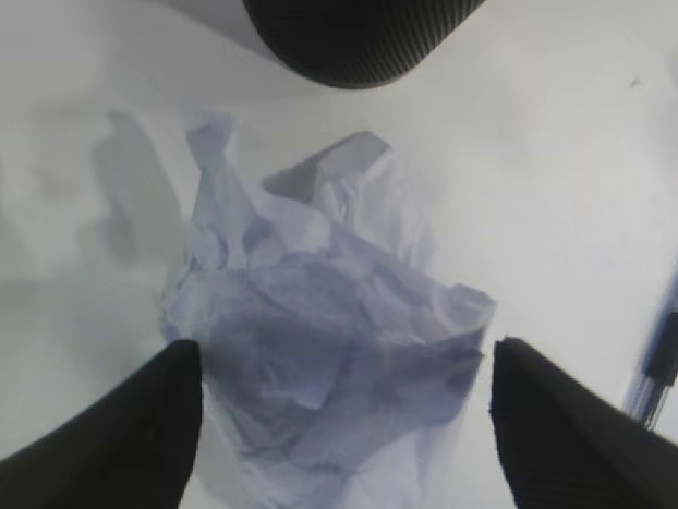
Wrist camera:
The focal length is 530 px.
Operator: Kindly provide the distance between point (170, 473) and point (346, 349). Report lengths in centimetres. Leave out the unit.
Robot: 4.0
Operator: In this picture, how far from the camera is point (669, 433)? Report lengths in centimetres. Leave out the unit.
Robot: 22.8
Operator: I want to know how far point (86, 302) is from the camera. Report lengths in centimetres. Leave out the unit.
Robot: 16.9
Operator: Tell me the distance from the viewpoint to point (142, 49). Report lengths in centimetres. Leave out the unit.
Robot: 17.6
Operator: Point (389, 335) closer than 23 centimetres to the lens?
Robot: Yes
Operator: Estimate how far from the lens point (418, 121) is. Report lengths in centimetres. Leave out the unit.
Robot: 20.2
Operator: I'm wondering how far point (669, 433) is from point (142, 49). Report lengths in centimetres. Leave out the unit.
Robot: 25.3
Operator: How far from the camera would you say point (346, 349) is? Report lengths in centimetres. Leave out the unit.
Robot: 11.0
